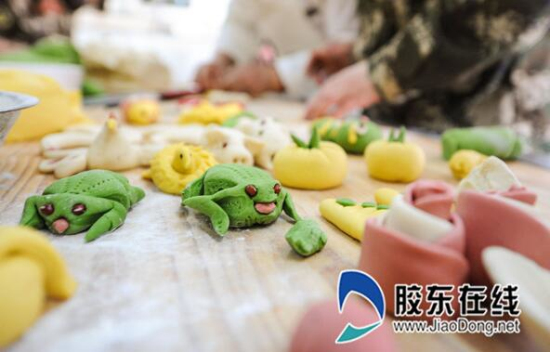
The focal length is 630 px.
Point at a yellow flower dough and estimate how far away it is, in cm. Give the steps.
Location: (311, 164)
Opposite edges: (273, 165), (347, 163)
Apparent size = sqrt((347 - 273)^2 + (165 - 163)^2) = 74 px
Physical size ≈ 7.1 cm
Depth = focal length * physical size / apparent size = 630 * 7.1 / 74 = 60.4 cm
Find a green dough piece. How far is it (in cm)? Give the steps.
Location: (83, 204)
Opposite edges: (21, 217), (144, 192)
Apparent size = sqrt((144 - 21)^2 + (217 - 192)^2) = 126 px
Physical size ≈ 9.7 cm
Depth = focal length * physical size / apparent size = 630 * 9.7 / 126 = 48.5 cm
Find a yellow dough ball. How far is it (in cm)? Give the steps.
Location: (178, 167)
Opposite edges: (144, 177), (211, 154)
Apparent size = sqrt((211 - 144)^2 + (177 - 154)^2) = 71 px
Physical size ≈ 6.5 cm
Depth = focal length * physical size / apparent size = 630 * 6.5 / 71 = 57.7 cm
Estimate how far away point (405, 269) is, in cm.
40.8
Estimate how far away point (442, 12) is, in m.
0.859
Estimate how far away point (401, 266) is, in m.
0.408
